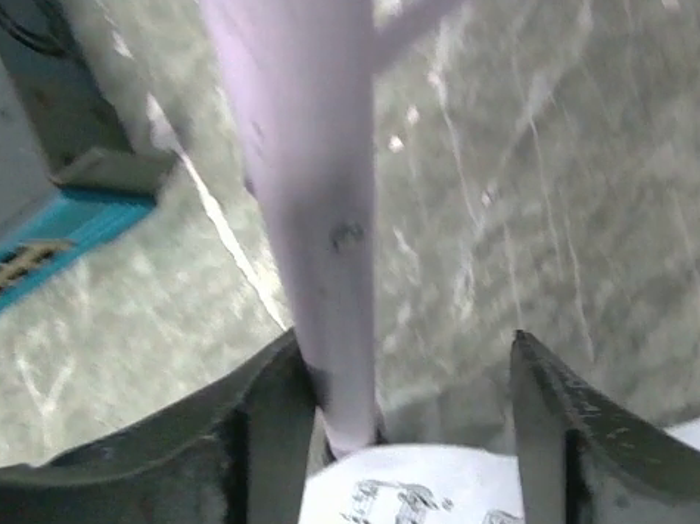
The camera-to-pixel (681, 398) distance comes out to 0.17 meters.
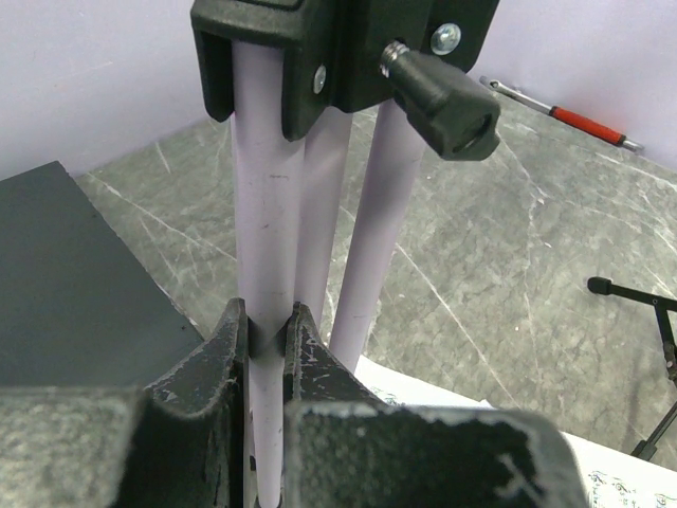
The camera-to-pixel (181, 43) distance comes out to 0.52 meters.
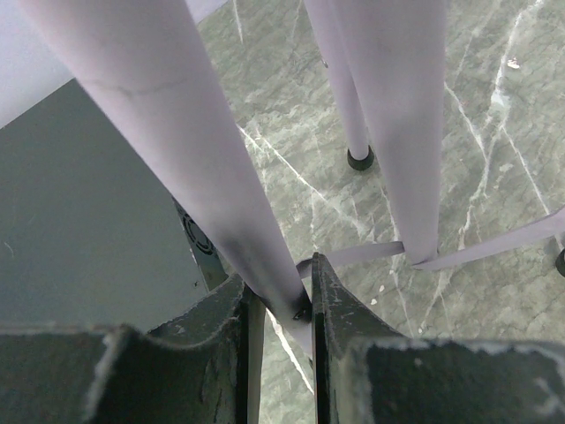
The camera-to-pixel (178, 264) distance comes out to 0.28 meters.
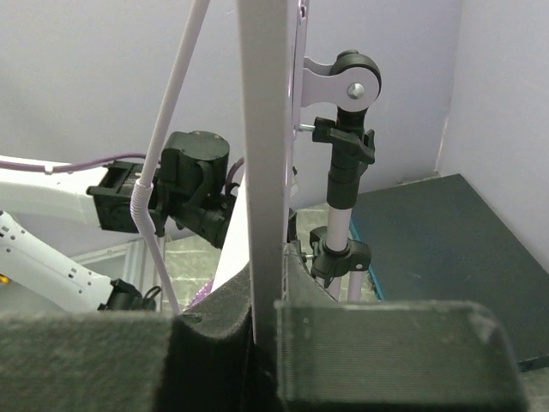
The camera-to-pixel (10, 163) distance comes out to 0.42 meters.
